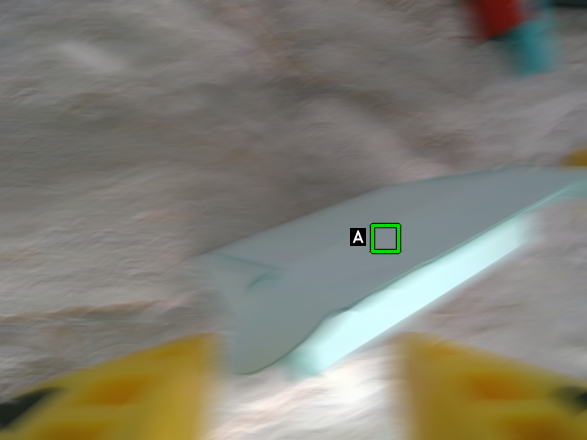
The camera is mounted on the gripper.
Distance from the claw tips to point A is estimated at 5.9 centimeters.
